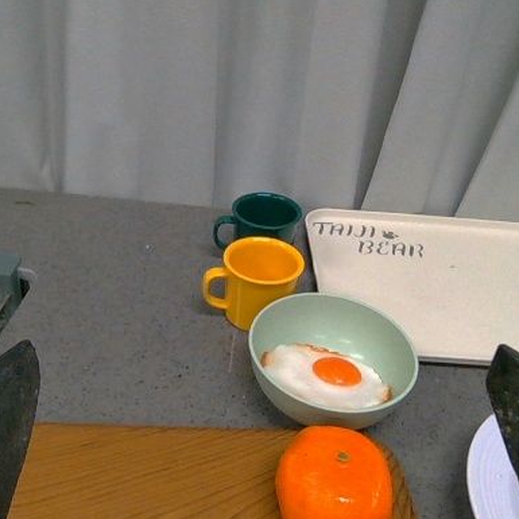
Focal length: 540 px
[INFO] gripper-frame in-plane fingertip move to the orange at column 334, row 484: Right 2.5 inches and down 8.0 inches.
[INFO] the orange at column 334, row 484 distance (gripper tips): 9.8 inches.
